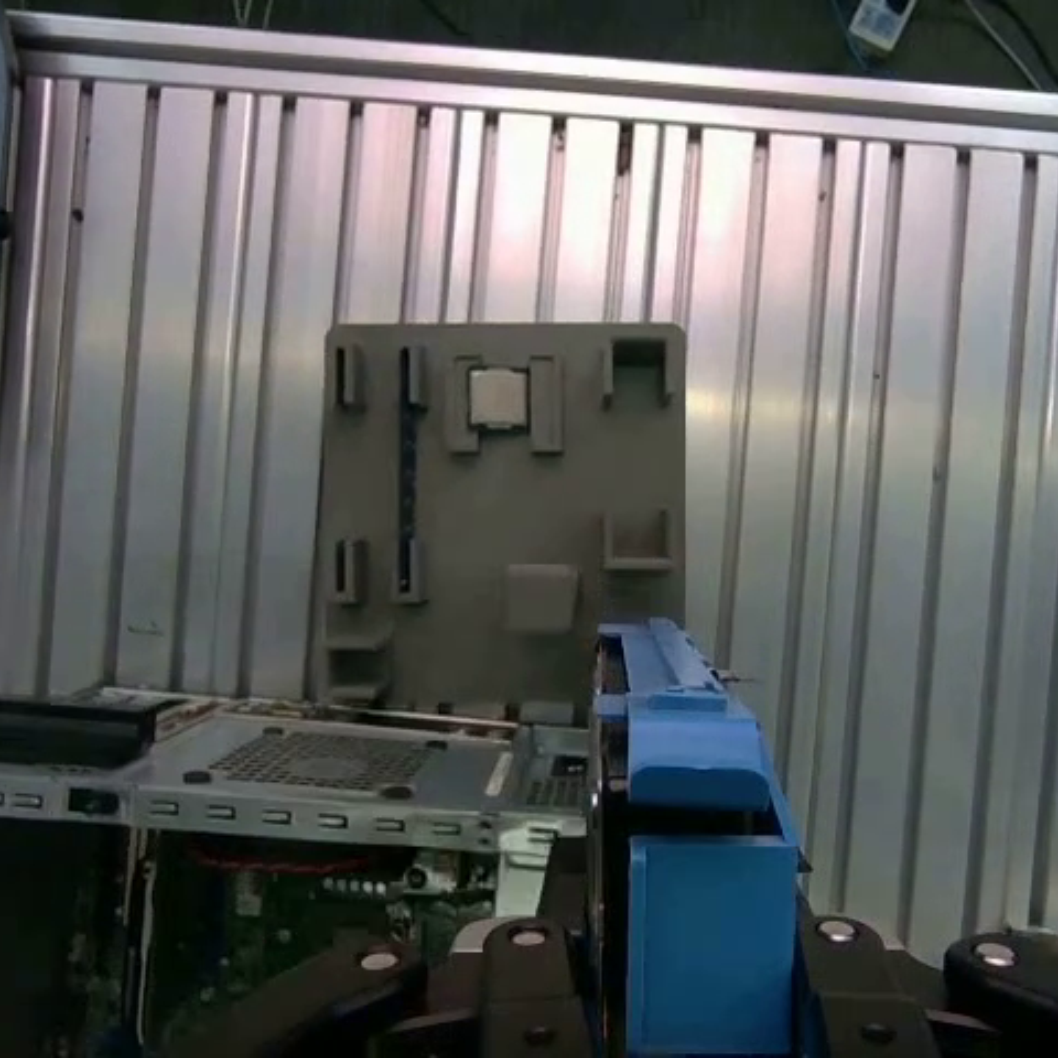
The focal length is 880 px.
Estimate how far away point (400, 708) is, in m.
0.507
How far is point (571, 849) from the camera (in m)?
0.153
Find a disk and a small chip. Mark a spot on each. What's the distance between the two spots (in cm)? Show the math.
Disk: at (679, 794), depth: about 11.2 cm
Small chip: at (494, 397), depth: about 49.5 cm
Gap in the image plane: about 13.4 cm
Depth gap = 49.5 - 11.2 = 38.3 cm
Total distance = sqrt(gap in the image plane^2 + depth gap^2) = sqrt(13.4^2 + 38.3^2) = 40.6 cm
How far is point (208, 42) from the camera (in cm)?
50.8
